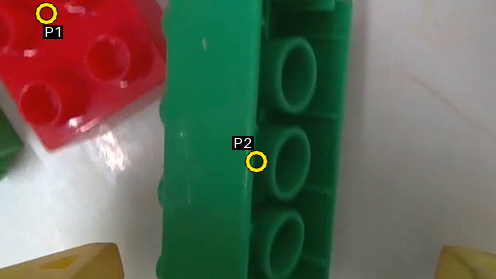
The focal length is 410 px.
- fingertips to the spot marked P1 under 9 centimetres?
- Yes.
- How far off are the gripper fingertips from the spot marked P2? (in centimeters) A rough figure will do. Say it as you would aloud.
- Four centimetres.
